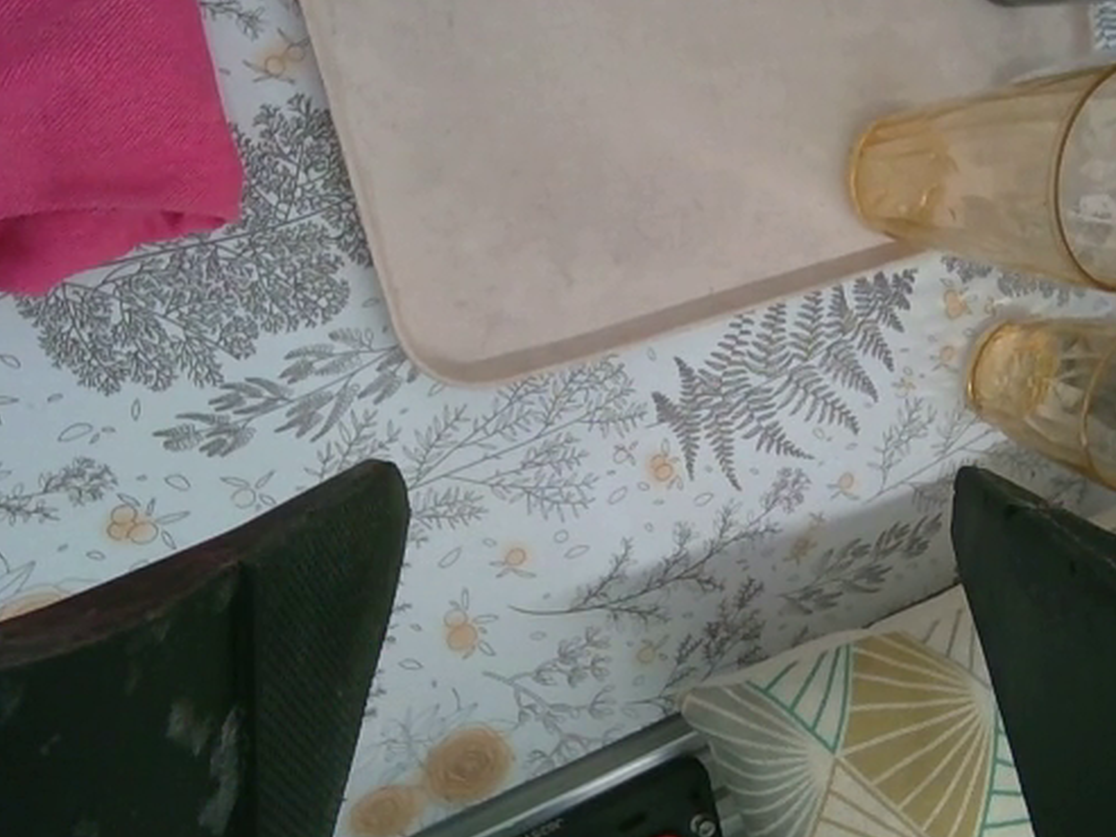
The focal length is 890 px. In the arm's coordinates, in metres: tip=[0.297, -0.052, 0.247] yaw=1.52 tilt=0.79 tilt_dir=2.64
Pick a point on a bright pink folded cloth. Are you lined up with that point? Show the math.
Bright pink folded cloth: at (66, 30)
Where the gripper would land if lowered straight down: (449, 322)
Offset right in the picture ~ -0.116 m
Offset up in the picture ~ 0.100 m
Picture right, in the arm's axes = (cos(yaw), sin(yaw)) = (cos(1.52), sin(1.52)) = (0.051, 0.999)
Picture up, in the arm's axes = (-sin(yaw), cos(yaw)) = (-0.999, 0.051)
Move = offset right * picture right + offset up * picture up = -0.116 * (0.051, 0.999) + 0.100 * (-0.999, 0.051) = (-0.106, -0.111) m
Goal = tip + move = (0.297, -0.052) + (-0.106, -0.111) = (0.191, -0.163) m
Length of the move = sqrt((-0.106)**2 + (-0.111)**2) = 0.153 m
Lined up (within 0.02 m)? 0.153 >= 0.02, so no
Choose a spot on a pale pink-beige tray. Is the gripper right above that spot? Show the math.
Pale pink-beige tray: at (632, 75)
Where the gripper would land if lowered straight down: (449, 322)
Offset right in the picture ~ 0.081 m
Offset up in the picture ~ 0.102 m
Picture right, in the arm's axes = (cos(yaw), sin(yaw)) = (cos(1.52), sin(1.52)) = (0.051, 0.999)
Picture up, in the arm's axes = (-sin(yaw), cos(yaw)) = (-0.999, 0.051)
Move = offset right * picture right + offset up * picture up = 0.081 * (0.051, 0.999) + 0.102 * (-0.999, 0.051) = (-0.098, 0.086) m
Goal = tip + move = (0.297, -0.052) + (-0.098, 0.086) = (0.199, 0.034) m
Length of the move = sqrt((-0.098)**2 + 0.086**2) = 0.130 m
Lined up (within 0.02 m)? 0.130 >= 0.02, so no
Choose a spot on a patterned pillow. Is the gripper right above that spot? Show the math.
Patterned pillow: at (926, 777)
Where the gripper would land if lowered straight down: (449, 322)
Offset right in the picture ~ 0.174 m
Offset up in the picture ~ -0.190 m
Picture right, in the arm's axes = (cos(yaw), sin(yaw)) = (cos(1.52), sin(1.52)) = (0.051, 0.999)
Picture up, in the arm's axes = (-sin(yaw), cos(yaw)) = (-0.999, 0.051)
Move = offset right * picture right + offset up * picture up = 0.174 * (0.051, 0.999) + (-0.190) * (-0.999, 0.051) = (0.199, 0.164) m
Goal = tip + move = (0.297, -0.052) + (0.199, 0.164) = (0.496, 0.112) m
Length of the move = sqrt(0.199**2 + 0.164**2) = 0.258 m
Lined up (within 0.02 m)? 0.258 >= 0.02, so no
